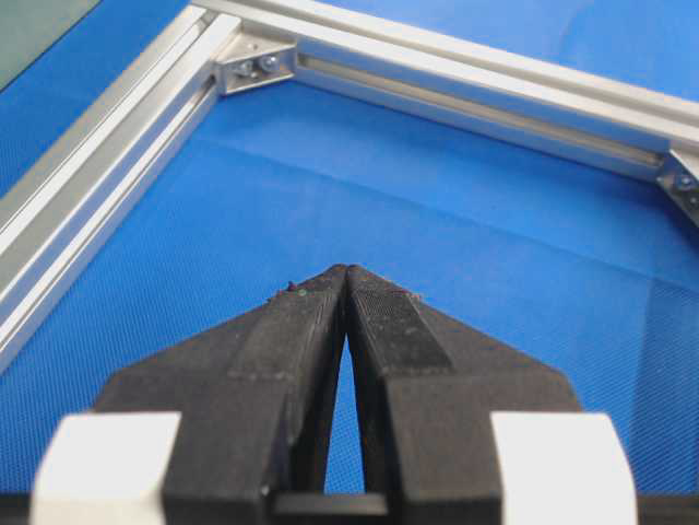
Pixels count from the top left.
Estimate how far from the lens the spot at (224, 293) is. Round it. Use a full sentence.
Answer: The camera's distance to the spot at (224, 293) comes out to 0.27 m.
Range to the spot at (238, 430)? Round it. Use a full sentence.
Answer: From the viewpoint of this photo, the spot at (238, 430) is 0.07 m away.
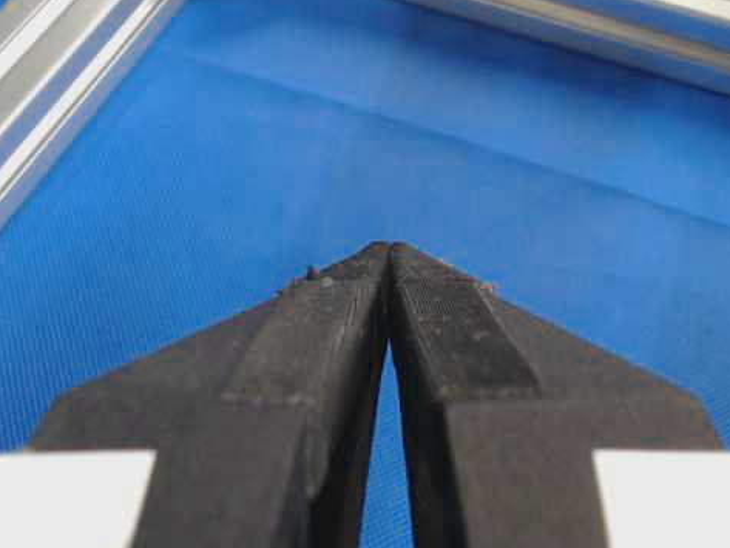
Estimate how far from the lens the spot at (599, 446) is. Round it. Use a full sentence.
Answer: The camera's distance to the spot at (599, 446) comes out to 0.07 m.
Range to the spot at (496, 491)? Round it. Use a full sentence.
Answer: From the viewpoint of this photo, the spot at (496, 491) is 0.07 m away.
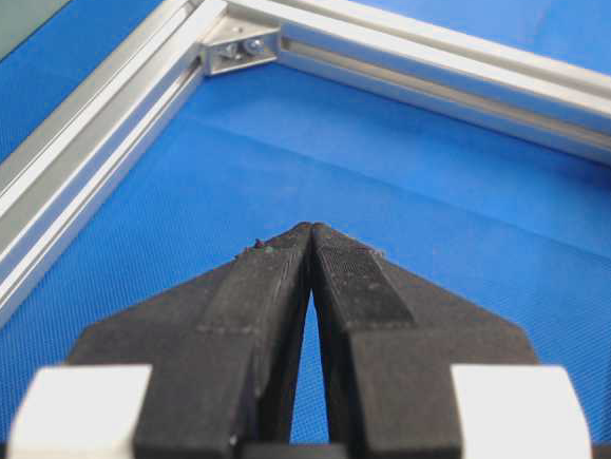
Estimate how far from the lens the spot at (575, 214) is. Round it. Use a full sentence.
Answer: The camera's distance to the spot at (575, 214) comes out to 0.30 m.
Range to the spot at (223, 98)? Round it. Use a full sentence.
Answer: From the viewpoint of this photo, the spot at (223, 98) is 0.34 m away.
